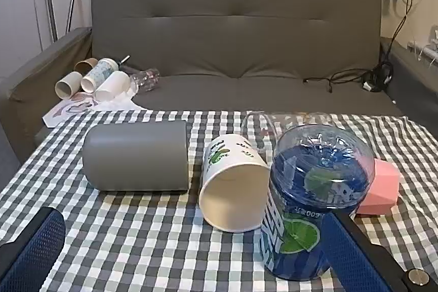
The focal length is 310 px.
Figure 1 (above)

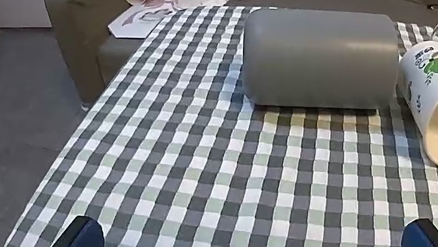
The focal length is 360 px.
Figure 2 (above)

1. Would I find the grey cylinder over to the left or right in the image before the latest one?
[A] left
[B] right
A
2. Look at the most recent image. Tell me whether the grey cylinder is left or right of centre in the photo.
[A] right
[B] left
A
